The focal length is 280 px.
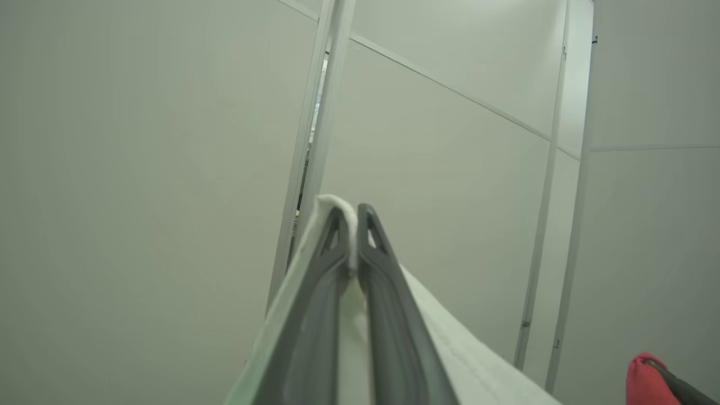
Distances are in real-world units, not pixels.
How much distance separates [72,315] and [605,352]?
1362mm

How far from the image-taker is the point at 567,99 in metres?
1.136

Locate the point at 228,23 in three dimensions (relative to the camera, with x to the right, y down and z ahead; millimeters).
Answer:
(-270, -354, 559)

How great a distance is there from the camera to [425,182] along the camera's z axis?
0.826m

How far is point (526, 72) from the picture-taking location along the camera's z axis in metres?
1.067

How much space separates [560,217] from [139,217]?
1.366 metres

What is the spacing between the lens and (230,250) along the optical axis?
0.565 m

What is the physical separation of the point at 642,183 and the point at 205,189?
1194 millimetres

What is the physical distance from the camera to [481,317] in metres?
0.962

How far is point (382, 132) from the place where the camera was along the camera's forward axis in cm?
74.5

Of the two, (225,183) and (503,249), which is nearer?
(225,183)

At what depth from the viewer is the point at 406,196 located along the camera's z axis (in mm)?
792

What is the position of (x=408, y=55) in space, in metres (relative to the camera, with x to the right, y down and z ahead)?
(0.142, -0.393, 0.779)

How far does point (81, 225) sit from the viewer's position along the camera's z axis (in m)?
0.443

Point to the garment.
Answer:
[450, 349]

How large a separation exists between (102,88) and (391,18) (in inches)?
26.81

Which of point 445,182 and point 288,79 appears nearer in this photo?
point 288,79
